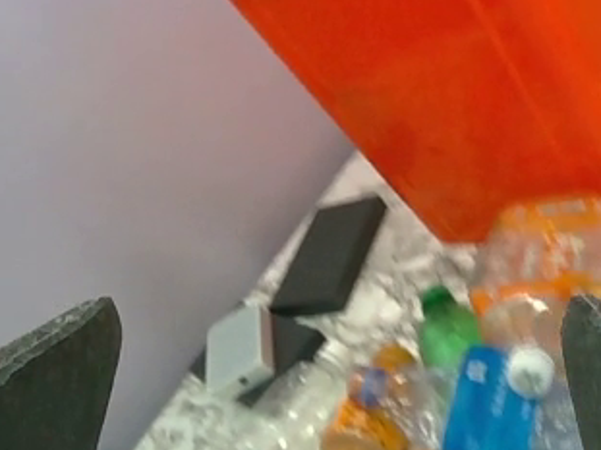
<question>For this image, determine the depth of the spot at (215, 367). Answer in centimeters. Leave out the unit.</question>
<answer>80.5</answer>
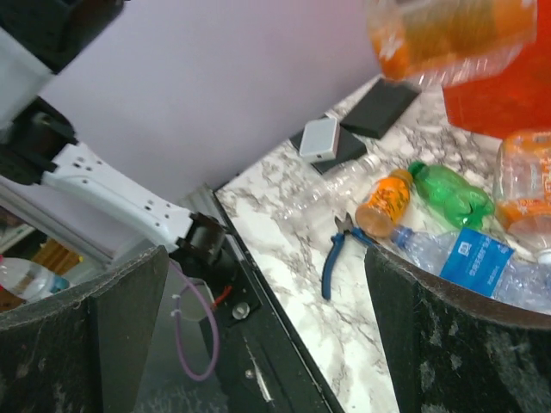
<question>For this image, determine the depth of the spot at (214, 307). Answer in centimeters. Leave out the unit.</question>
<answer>58.7</answer>
